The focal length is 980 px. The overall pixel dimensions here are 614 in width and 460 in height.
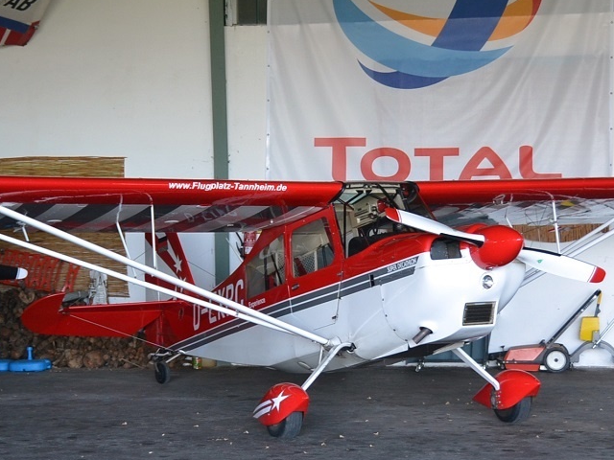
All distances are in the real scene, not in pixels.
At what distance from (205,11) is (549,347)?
5358 millimetres

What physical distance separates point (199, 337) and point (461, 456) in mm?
3559

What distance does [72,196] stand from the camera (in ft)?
22.0

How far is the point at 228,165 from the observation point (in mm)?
11271

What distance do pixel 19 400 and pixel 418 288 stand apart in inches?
160

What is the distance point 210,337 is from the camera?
29.1 ft

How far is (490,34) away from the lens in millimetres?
10856

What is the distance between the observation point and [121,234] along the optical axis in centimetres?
707

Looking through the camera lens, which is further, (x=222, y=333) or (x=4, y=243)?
(x=4, y=243)

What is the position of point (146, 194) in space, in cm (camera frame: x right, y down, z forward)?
(-111, -25, 681)

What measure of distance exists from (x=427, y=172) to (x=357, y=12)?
1932 millimetres

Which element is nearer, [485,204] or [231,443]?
[231,443]

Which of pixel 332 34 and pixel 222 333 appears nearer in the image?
pixel 222 333

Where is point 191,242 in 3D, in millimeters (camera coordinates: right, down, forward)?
(-1321, 149, 11206)

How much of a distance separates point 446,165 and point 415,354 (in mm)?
4204

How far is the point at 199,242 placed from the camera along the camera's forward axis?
11224 millimetres

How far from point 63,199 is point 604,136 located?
633 centimetres

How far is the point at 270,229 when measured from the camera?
8.09 m

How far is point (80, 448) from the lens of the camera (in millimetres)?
6413

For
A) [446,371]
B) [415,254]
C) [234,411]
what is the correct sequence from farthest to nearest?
1. [446,371]
2. [234,411]
3. [415,254]

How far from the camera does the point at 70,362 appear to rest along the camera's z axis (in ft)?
37.0

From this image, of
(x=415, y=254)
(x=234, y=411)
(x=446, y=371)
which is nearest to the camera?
(x=415, y=254)

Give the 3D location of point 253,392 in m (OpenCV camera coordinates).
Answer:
(-0.49, 1.50, 9.03)
